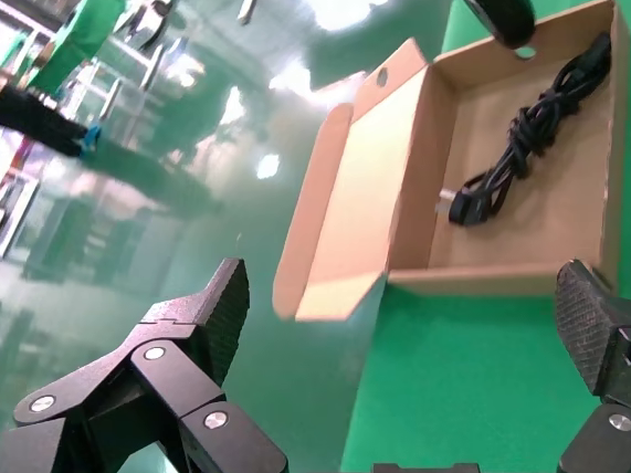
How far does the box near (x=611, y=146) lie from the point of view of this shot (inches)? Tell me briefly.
The camera is 12.2 in from the box near (x=611, y=146).
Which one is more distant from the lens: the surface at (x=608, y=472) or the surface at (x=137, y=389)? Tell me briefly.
Probably the surface at (x=137, y=389).
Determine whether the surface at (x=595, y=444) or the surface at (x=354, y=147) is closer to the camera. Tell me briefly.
the surface at (x=595, y=444)
